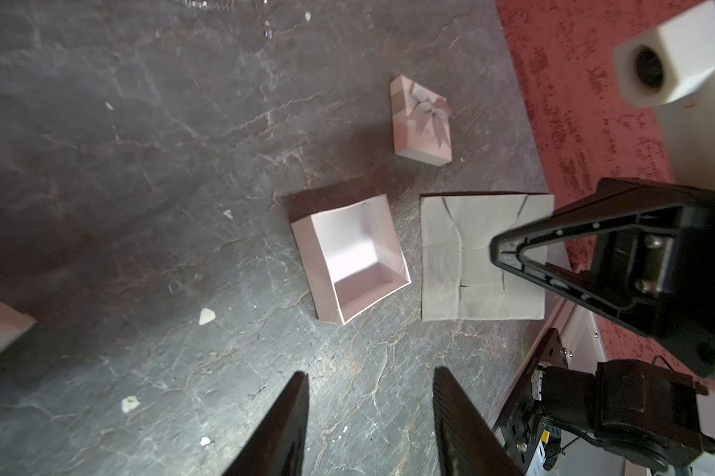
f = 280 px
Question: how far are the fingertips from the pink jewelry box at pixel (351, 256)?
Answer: 14.7 cm

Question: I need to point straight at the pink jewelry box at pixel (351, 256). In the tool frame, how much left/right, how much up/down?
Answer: left 1.7 cm, down 4.4 cm

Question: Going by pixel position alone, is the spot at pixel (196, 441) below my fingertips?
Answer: yes

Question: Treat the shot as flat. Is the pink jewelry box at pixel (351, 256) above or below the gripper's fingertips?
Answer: above

